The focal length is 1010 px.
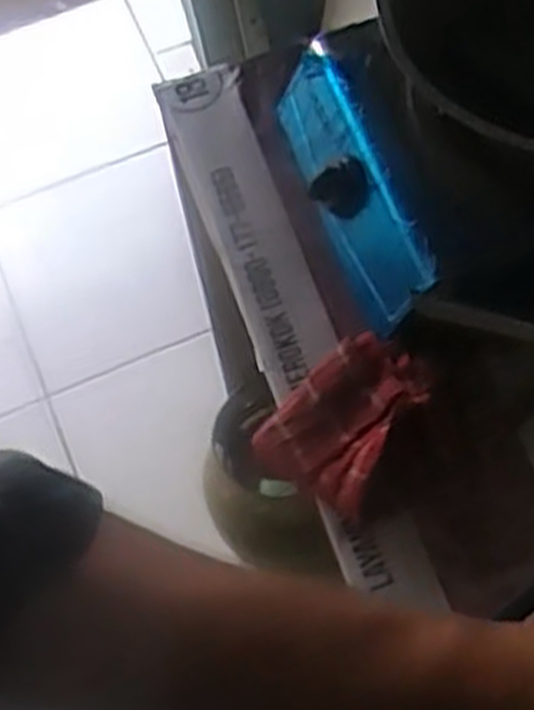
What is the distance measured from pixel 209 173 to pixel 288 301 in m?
0.156

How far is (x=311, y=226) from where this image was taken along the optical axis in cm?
89.8

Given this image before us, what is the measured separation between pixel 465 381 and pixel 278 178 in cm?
27.3

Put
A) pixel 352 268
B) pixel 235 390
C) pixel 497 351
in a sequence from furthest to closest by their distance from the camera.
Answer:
1. pixel 235 390
2. pixel 352 268
3. pixel 497 351

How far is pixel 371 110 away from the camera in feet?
2.828

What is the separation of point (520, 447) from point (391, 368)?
0.402 feet

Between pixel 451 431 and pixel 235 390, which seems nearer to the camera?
pixel 451 431

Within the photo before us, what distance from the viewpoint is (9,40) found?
2153 mm

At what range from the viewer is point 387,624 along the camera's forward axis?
0.316m

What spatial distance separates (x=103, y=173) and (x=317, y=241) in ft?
3.615

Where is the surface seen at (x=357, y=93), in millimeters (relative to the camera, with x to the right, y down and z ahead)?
(77, -218, 866)

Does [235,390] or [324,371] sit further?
[235,390]

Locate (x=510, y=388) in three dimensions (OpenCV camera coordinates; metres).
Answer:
(0.195, 0.027, 0.800)

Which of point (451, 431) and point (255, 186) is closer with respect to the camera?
point (451, 431)

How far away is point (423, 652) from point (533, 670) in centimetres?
3.5

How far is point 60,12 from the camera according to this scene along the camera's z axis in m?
2.097

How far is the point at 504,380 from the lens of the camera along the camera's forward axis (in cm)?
80.0

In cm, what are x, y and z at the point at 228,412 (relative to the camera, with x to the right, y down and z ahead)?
(-4.9, 7.6, 131.2)

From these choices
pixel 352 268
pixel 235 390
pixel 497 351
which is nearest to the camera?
pixel 497 351

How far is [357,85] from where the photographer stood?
2.856 feet

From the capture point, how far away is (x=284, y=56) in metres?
0.981

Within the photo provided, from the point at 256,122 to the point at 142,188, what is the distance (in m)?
0.995

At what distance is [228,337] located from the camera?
1225mm
